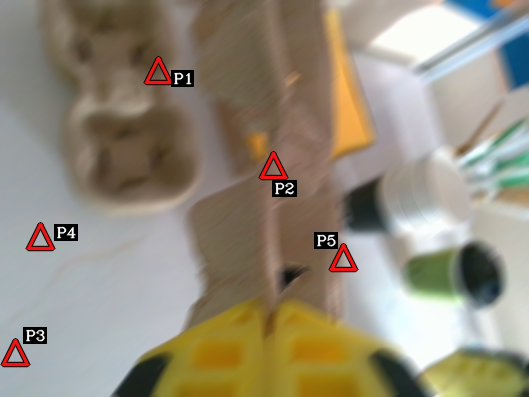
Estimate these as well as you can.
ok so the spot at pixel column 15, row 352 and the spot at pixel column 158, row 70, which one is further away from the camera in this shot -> The spot at pixel column 158, row 70
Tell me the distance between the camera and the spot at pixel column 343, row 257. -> Around 46.0 centimetres
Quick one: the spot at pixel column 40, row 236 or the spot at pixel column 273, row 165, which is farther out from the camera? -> The spot at pixel column 40, row 236
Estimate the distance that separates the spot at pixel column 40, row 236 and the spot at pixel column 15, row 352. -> Around 9.0 centimetres
